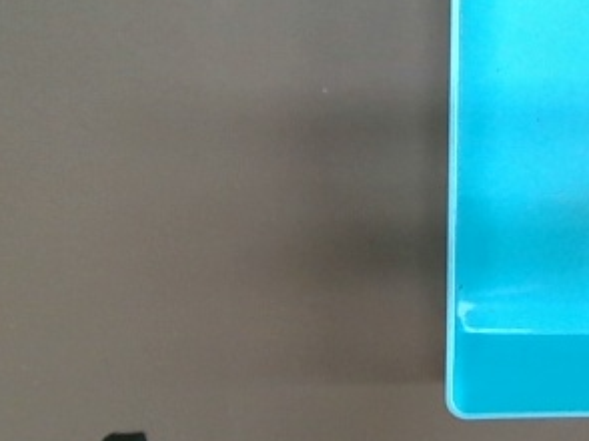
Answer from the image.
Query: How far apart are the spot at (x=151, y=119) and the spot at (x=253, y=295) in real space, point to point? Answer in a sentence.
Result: A straight line from the spot at (x=151, y=119) to the spot at (x=253, y=295) would be 14.9 centimetres long.
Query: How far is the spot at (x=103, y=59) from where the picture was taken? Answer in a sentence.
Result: The camera sees the spot at (x=103, y=59) at a depth of 56.2 centimetres.
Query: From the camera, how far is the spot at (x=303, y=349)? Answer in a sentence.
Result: From where the picture was taken, the spot at (x=303, y=349) is about 61.0 centimetres away.
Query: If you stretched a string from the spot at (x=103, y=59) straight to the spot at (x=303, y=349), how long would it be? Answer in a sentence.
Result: Measured point to point, the spot at (x=103, y=59) and the spot at (x=303, y=349) are 25.7 centimetres apart.
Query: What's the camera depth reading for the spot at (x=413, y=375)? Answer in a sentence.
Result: From the viewpoint of this photo, the spot at (x=413, y=375) is 60.4 centimetres away.
